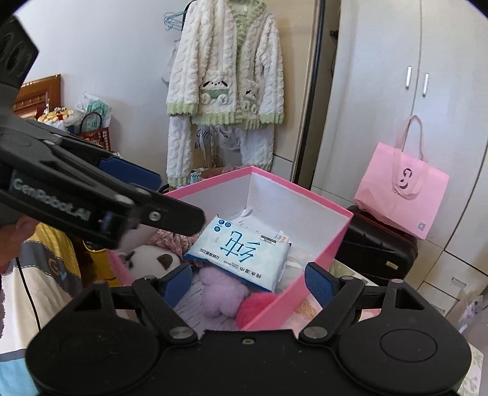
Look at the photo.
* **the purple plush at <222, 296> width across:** 5.9 cm
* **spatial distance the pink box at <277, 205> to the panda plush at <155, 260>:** 23.6 cm
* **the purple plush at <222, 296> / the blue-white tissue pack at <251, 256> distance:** 6.3 cm
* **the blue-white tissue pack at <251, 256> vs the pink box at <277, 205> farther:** the pink box
